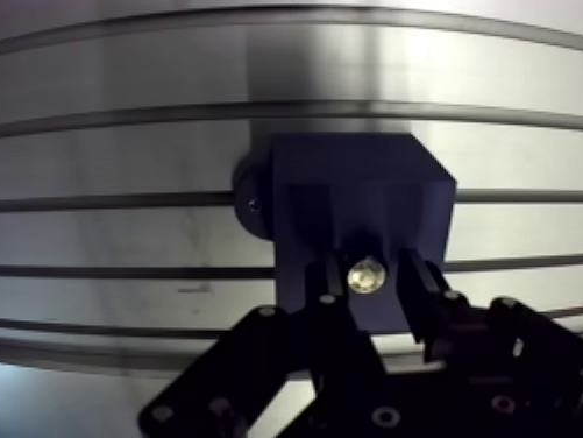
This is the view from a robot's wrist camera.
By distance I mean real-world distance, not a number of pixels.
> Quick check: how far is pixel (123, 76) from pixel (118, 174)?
Somewhere around 5.6 centimeters.
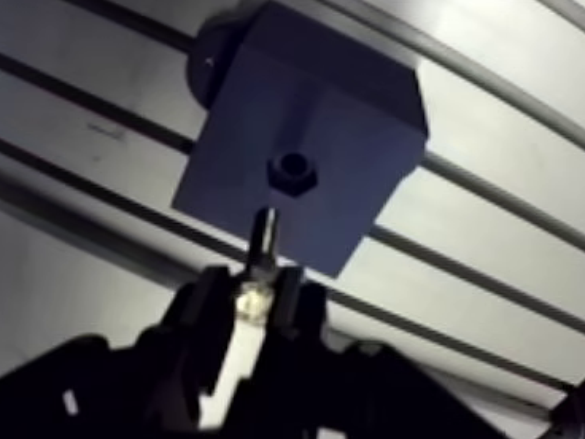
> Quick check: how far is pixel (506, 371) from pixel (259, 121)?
Somewhere around 25.2 centimeters.
